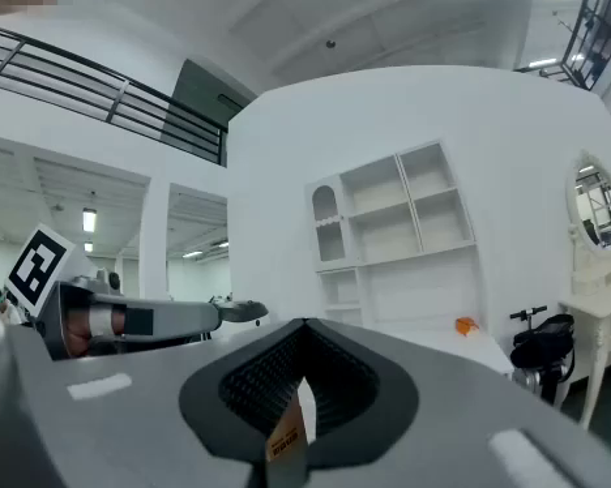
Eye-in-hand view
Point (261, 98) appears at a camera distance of 2.20 m.
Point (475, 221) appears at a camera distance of 0.99 m.
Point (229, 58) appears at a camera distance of 2.96 m.
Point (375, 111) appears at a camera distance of 1.37 m.
